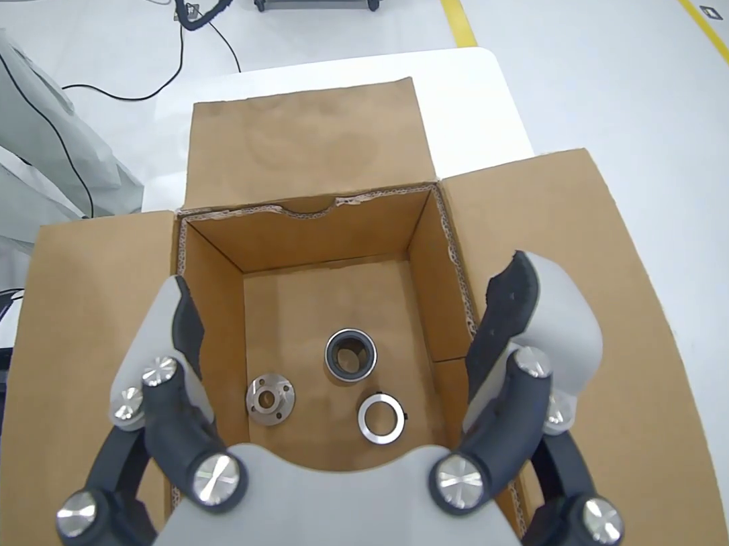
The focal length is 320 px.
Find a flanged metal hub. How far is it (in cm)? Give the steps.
Position in the image: (270, 398)
Edges: (270, 373), (270, 426)
Span in the image = 426 - 373 = 53 px
Real span ≈ 5.7 cm
Distance = focal length · real span / span in the image = 320 · 5.7 / 53 = 34.4 cm
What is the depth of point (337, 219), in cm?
31.4
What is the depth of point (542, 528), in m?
0.066
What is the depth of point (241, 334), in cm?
38.2
